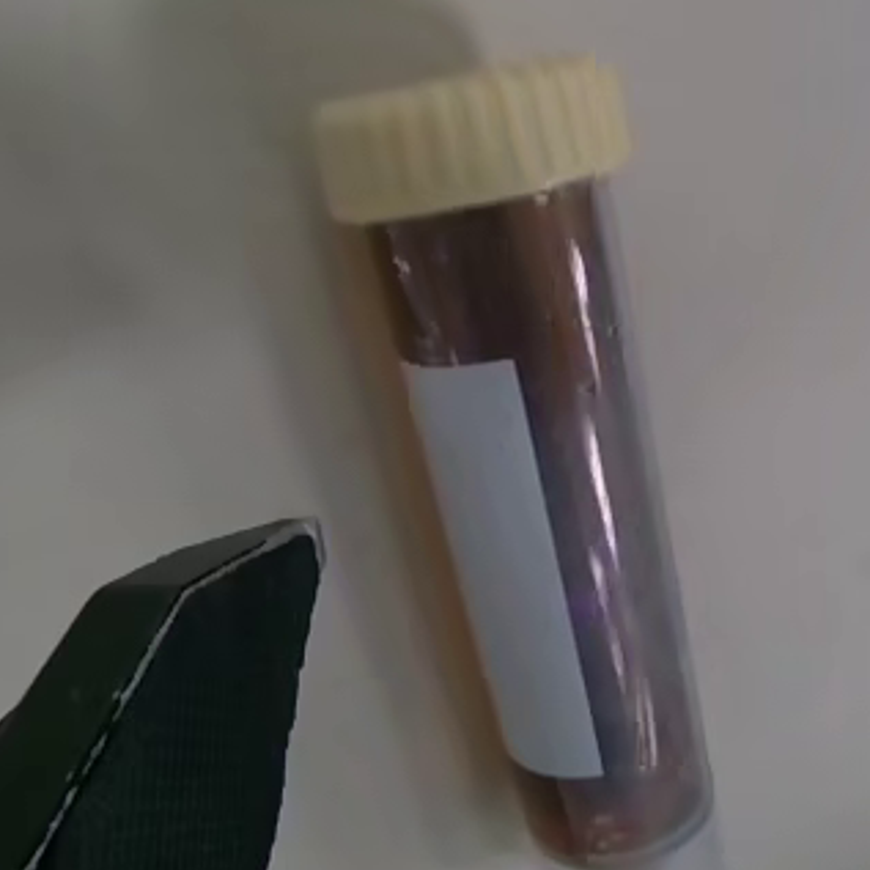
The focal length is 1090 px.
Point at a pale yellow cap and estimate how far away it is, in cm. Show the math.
Pixel: (506, 130)
Opposite edges: (460, 79), (486, 205)
Size in the image = √((486 - 460)² + (205 - 79)²) = 129 px
True size ≈ 1.4 cm
Depth = focal length · true size / size in the image = 1090 · 1.4 / 129 = 11.8 cm
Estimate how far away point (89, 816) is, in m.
0.061
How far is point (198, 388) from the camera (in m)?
0.136
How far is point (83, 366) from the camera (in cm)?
12.9
